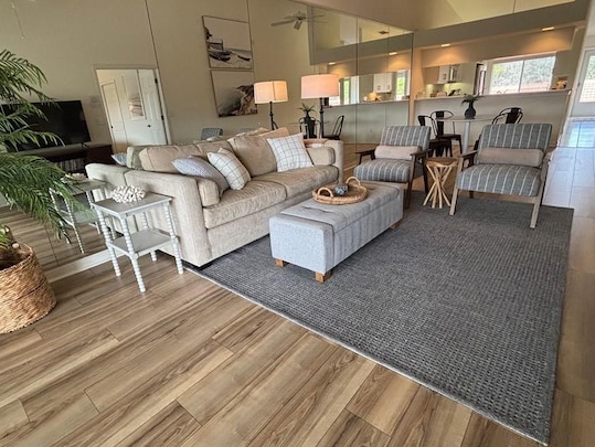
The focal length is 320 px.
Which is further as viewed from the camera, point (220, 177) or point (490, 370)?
point (220, 177)

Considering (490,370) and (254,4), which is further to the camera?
(254,4)

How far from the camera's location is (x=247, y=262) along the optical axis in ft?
8.42

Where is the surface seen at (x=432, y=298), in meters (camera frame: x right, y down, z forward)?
(0.82, 0.46, 2.01)

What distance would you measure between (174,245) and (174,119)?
4.69ft

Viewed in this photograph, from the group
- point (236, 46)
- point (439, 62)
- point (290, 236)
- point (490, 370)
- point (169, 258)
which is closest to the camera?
point (490, 370)

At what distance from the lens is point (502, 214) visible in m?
3.28

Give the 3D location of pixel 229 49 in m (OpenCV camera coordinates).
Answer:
(-0.76, -1.91, 3.47)

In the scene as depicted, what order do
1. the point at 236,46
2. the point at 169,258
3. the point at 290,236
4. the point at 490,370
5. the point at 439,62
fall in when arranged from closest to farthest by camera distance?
the point at 490,370
the point at 290,236
the point at 169,258
the point at 236,46
the point at 439,62

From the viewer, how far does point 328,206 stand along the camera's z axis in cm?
245

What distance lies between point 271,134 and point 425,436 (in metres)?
3.20

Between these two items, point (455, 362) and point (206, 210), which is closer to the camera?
point (455, 362)

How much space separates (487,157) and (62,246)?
4.21 meters

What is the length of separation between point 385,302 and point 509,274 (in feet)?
3.05

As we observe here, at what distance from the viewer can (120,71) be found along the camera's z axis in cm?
268

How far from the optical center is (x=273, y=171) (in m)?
3.59

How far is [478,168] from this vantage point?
323 centimetres

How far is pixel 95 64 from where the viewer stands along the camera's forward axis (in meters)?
2.44

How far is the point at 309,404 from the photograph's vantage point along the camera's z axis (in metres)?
1.37

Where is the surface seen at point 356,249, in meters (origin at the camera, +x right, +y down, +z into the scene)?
(0.43, 0.20, 2.44)

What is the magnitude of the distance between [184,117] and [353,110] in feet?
13.0

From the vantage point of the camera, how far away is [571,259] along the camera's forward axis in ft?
7.92

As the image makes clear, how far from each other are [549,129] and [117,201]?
4.09 m
